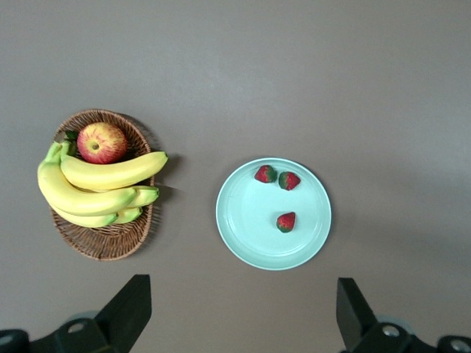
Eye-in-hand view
**Question:** The strawberry located at [266, 174], left of the hand or right of it?
**Answer:** The lateral correction needed for the strawberry located at [266, 174] is to the right.

**Question:** Is the pale mint-green round shallow plate located at [249, 204] still farther away than 0.2 m along the line the tool tip is pointing? Write 1 for yes and 0 for no.
**Answer:** 1

**Question:** To get the strawberry located at [266, 174] straight ahead of the gripper, up or down in its camera view?
**Answer:** From the wrist cam's viewpoint, getting the tool on the strawberry located at [266, 174] means going up.

**Question:** pointing line of jaws within 0.01 m of the pale mint-green round shallow plate located at [249, 204]
Write 1 for yes and 0 for no.
**Answer:** 0

**Question:** How deep is the strawberry located at [266, 174] relative to the fingertips, in the gripper's pointing direction? No need to be exact.
**Answer:** Along the tool axis, the strawberry located at [266, 174] sits beyond the tool tip by 0.37 m.

